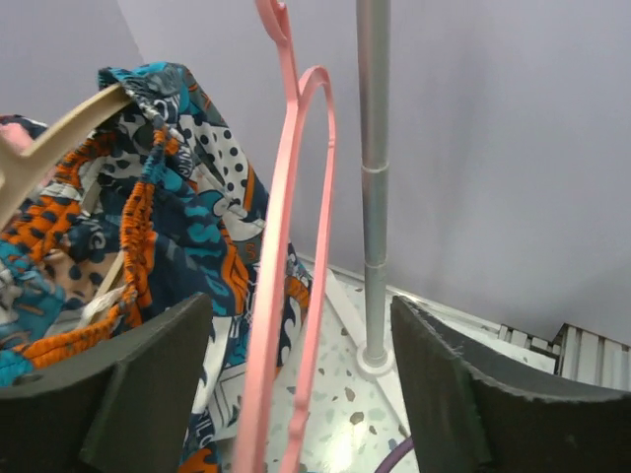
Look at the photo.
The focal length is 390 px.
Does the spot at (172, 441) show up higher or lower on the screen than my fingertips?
lower
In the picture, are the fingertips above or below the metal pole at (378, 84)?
below
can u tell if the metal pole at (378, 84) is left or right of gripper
right
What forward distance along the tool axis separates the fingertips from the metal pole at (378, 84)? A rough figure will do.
16 cm
